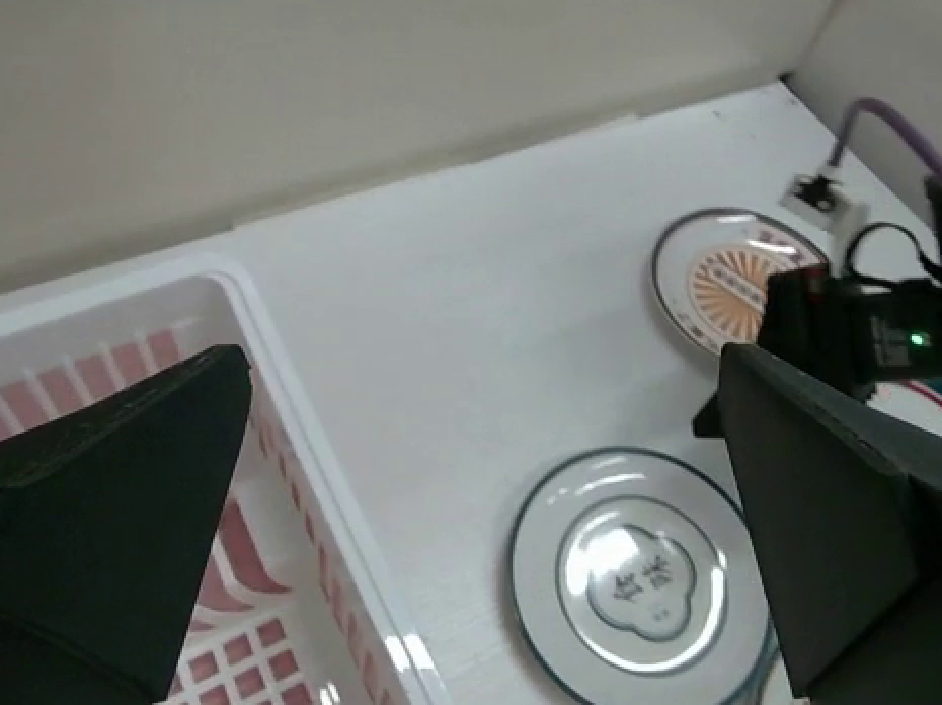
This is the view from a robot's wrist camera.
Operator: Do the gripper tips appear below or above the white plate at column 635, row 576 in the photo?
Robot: Above.
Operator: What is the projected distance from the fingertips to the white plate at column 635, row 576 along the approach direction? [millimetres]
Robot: About 95 mm.
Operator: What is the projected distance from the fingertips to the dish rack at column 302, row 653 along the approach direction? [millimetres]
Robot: About 36 mm.
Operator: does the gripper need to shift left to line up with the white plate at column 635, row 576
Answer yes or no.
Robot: No.
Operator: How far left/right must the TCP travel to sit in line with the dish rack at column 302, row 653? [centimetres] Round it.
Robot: 11 cm left.
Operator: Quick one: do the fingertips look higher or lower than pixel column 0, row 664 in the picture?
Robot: Higher.
